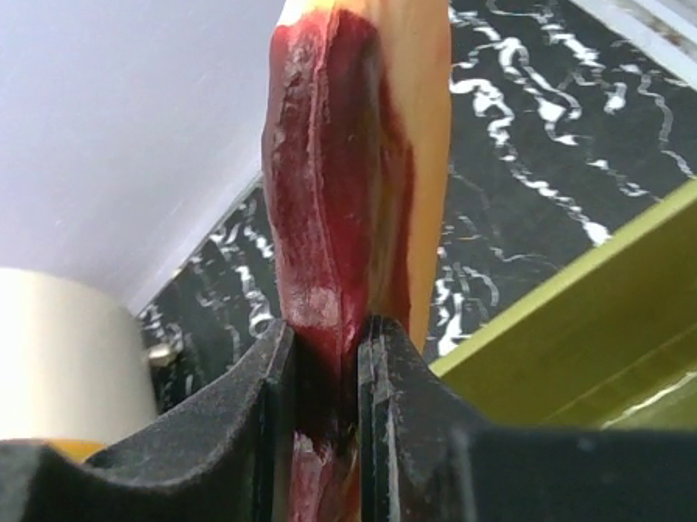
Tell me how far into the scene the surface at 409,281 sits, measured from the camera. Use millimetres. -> The depth is 138 millimetres.
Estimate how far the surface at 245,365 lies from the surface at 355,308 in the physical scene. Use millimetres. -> Somewhere around 22 millimetres.
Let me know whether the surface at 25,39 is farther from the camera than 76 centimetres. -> No.
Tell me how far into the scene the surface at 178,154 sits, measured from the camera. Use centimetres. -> The surface at 178,154 sits about 65.7 centimetres away.
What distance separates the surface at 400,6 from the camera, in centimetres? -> Approximately 11.6 centimetres.
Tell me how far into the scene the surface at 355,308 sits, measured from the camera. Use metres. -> It's 0.121 metres away.
